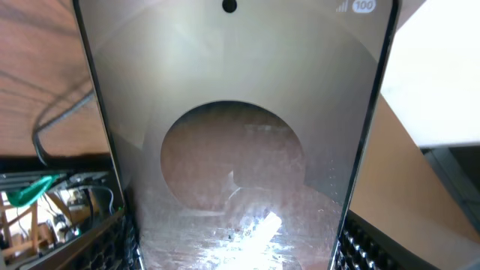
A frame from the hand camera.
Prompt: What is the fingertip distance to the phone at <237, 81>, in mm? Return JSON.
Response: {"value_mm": 56}

